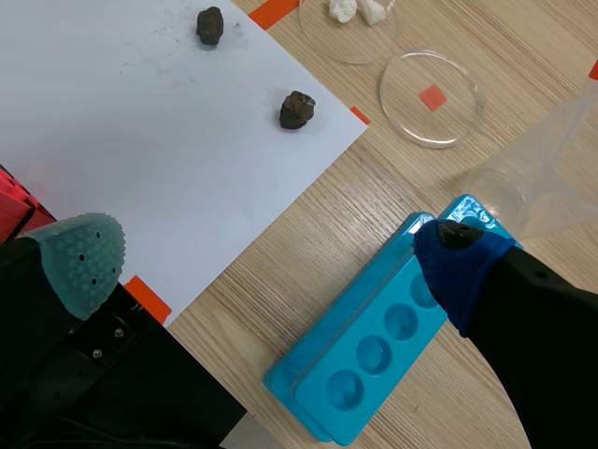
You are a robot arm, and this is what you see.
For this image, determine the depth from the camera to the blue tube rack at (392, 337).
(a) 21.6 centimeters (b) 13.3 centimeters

(a) 21.6 centimeters

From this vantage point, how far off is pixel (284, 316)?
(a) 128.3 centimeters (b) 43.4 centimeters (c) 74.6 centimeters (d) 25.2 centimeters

(d) 25.2 centimeters

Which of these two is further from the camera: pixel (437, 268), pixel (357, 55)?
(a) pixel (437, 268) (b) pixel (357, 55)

(b) pixel (357, 55)

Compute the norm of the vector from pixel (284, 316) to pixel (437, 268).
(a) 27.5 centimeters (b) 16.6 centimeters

(b) 16.6 centimeters

